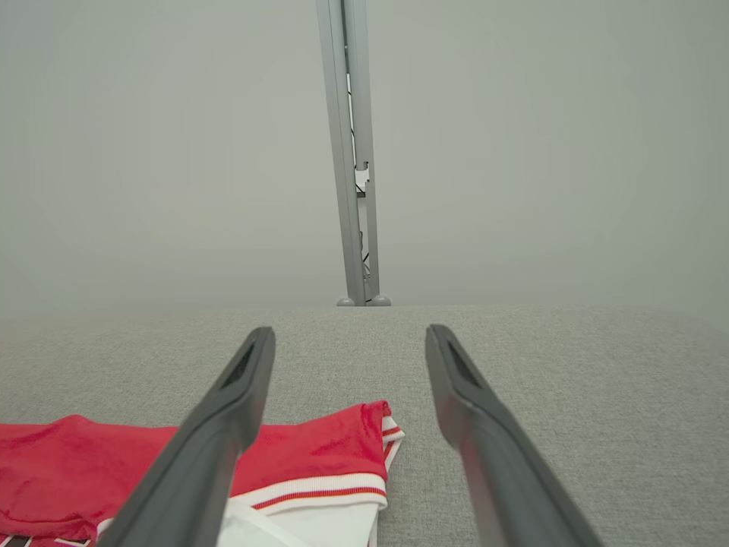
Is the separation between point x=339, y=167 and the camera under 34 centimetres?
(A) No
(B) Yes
A
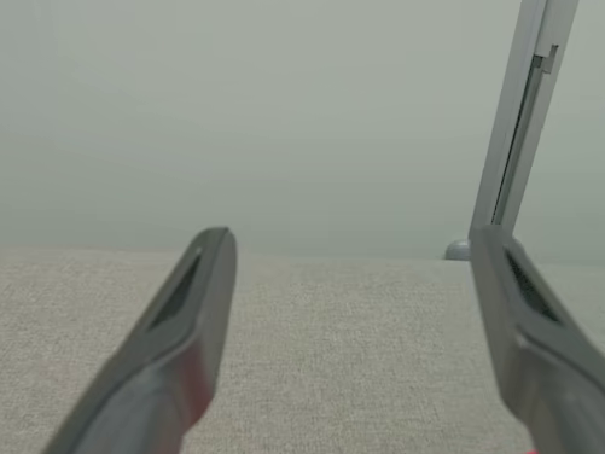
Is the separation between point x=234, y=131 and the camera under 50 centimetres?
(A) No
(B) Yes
A
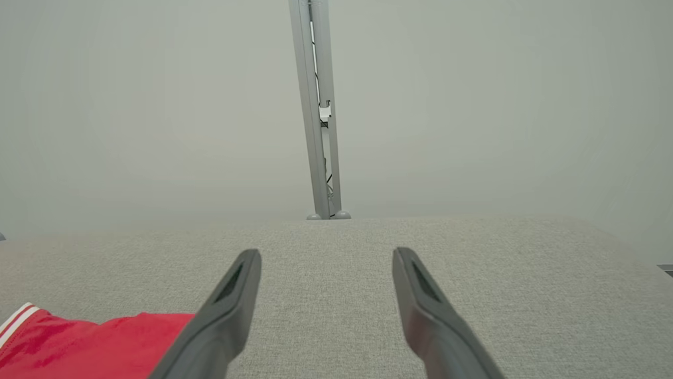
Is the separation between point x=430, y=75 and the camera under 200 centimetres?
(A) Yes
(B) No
A
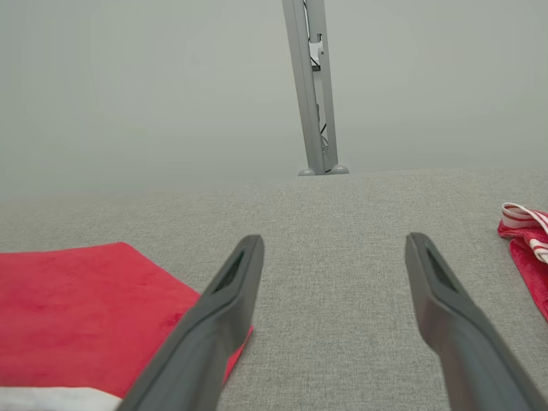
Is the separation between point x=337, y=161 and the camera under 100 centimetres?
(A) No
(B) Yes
B
